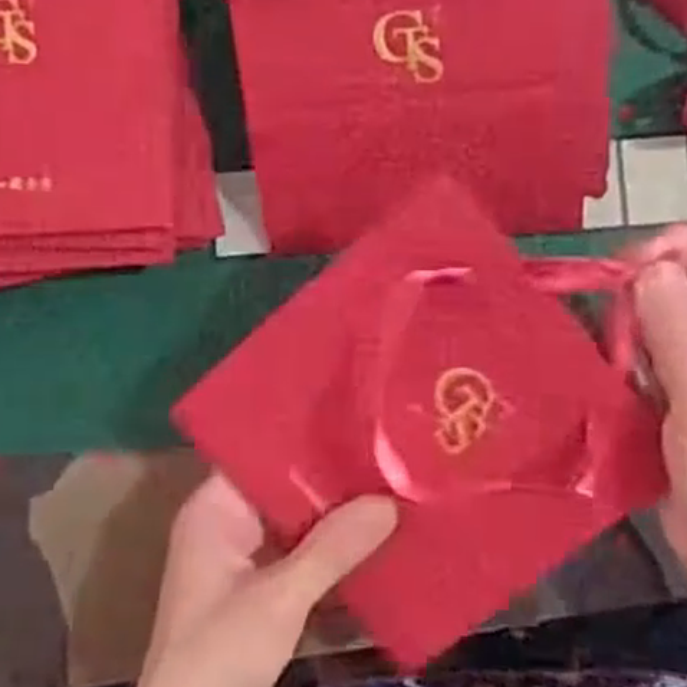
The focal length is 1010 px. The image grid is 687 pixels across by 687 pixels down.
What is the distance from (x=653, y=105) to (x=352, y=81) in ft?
0.48

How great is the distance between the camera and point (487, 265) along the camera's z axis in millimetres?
362

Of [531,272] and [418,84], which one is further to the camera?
[418,84]

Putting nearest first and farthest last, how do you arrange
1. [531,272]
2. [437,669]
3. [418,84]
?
[531,272]
[418,84]
[437,669]

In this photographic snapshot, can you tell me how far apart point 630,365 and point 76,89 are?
252mm

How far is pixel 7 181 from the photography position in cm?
43.1

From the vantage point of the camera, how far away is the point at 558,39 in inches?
17.06

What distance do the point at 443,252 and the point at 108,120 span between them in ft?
0.53

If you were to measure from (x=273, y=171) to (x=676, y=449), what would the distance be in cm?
20.2

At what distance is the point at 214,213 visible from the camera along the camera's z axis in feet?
1.47

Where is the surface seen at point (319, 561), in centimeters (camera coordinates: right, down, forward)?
(-0.9, 8.2, 38.2)

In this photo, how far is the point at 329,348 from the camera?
37.4 cm

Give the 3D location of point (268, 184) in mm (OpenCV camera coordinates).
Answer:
(-33, -69, 440)

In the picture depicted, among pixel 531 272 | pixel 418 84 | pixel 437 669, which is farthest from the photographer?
pixel 437 669

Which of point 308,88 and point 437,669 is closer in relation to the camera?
point 308,88

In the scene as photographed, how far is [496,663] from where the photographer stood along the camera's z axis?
1.901 ft

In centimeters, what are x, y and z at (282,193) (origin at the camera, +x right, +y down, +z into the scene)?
(-2.6, -6.5, 43.8)

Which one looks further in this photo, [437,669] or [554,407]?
[437,669]

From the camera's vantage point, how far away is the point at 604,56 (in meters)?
0.44

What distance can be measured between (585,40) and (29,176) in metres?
0.24

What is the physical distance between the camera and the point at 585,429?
0.36 meters

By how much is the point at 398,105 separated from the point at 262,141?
60 millimetres

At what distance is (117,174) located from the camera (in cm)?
42.7
